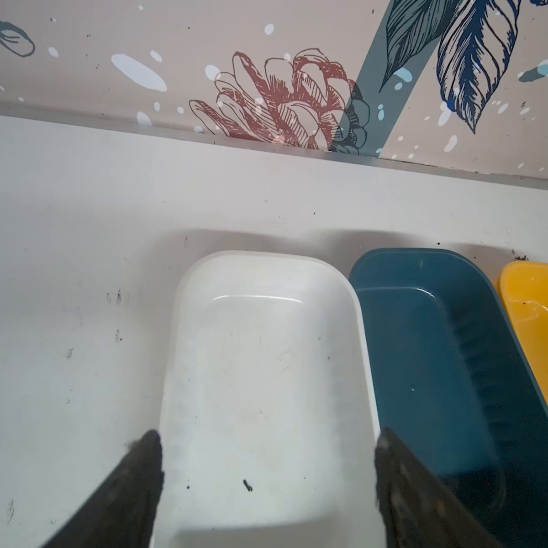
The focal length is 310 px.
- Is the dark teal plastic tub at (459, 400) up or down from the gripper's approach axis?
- It's down in the gripper's frame.
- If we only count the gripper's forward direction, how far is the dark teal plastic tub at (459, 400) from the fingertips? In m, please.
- That'd be 0.169 metres.
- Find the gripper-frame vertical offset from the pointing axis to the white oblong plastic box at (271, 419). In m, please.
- Go 0.155 metres down.
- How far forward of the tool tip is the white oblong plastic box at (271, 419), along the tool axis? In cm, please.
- About 13.0 centimetres along the axis.
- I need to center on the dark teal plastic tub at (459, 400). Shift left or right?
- Going by the photo, right.
